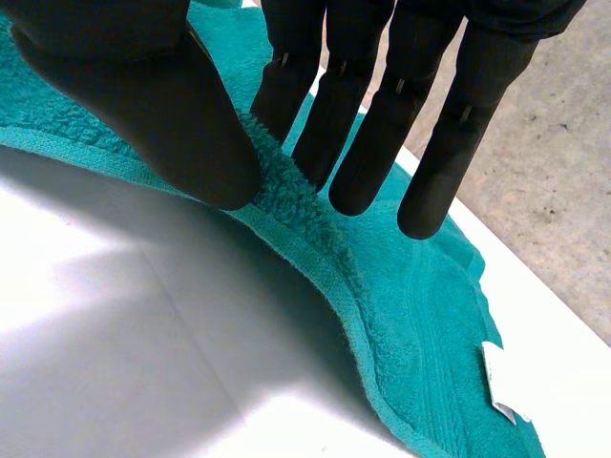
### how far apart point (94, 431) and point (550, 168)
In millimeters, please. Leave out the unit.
599

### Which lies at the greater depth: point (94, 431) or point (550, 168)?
point (550, 168)

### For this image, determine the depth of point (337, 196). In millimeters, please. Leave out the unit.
133

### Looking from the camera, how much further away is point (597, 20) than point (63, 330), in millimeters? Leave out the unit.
361

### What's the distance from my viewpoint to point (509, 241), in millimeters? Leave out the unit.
563

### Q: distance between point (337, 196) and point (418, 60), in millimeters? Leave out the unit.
50

